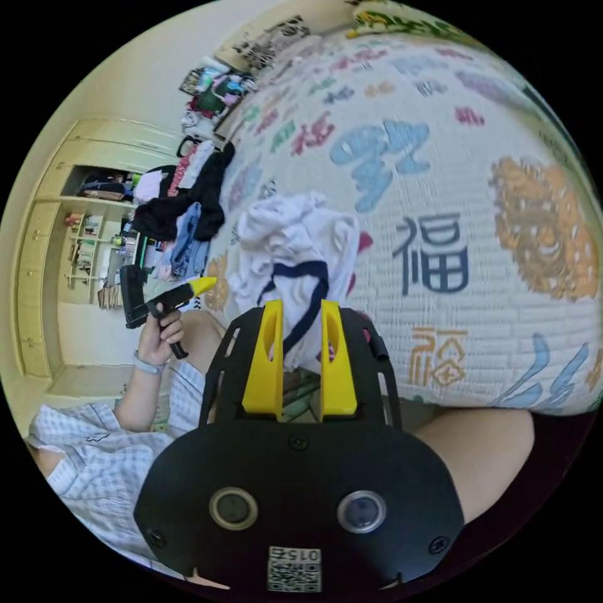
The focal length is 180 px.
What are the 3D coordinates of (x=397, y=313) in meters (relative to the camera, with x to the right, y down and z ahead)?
(0.094, 0.008, 0.159)

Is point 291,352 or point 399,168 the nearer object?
point 399,168

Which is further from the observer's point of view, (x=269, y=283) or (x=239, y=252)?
(x=239, y=252)

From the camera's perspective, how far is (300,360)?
24.8 cm

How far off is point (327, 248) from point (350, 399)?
19.1cm

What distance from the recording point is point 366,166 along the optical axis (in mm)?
180

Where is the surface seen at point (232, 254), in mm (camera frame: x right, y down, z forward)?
(-171, -125, 405)

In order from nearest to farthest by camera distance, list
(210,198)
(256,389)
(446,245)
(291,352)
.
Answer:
(256,389)
(446,245)
(291,352)
(210,198)

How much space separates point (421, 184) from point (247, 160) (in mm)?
525

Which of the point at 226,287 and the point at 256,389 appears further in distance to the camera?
the point at 226,287

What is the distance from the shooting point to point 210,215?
0.474 metres

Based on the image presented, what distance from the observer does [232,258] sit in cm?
40.4

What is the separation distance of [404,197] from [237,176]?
520 millimetres

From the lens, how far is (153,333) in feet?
0.795

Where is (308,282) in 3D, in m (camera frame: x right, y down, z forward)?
(0.008, -0.030, 0.230)

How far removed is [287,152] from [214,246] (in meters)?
0.350

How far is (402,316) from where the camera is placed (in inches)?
6.14

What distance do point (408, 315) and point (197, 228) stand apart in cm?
62.8

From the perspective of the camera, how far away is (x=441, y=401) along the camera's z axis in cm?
13.6

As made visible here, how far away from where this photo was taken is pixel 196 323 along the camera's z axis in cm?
43.5

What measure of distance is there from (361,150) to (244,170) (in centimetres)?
40.3

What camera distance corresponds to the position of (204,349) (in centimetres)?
39.5

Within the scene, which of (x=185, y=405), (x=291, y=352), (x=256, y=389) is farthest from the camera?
(x=185, y=405)
